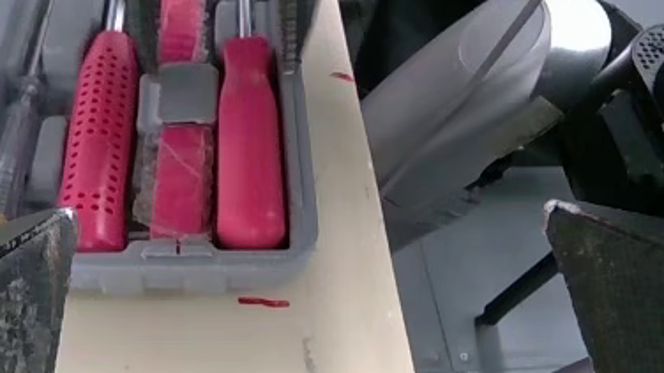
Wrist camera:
Question: Planning a pinch grasp on the pink perforated screwdriver handle at <99, 142>: how wide is it (cm)? Tell me briefly.
Answer: Around 2.1 centimeters across.

Question: I want to know how far the pink perforated screwdriver handle at <99, 142> is from the camera. Report lengths in cm. Answer in a sentence.
Answer: I'd estimate 22.9 centimeters.

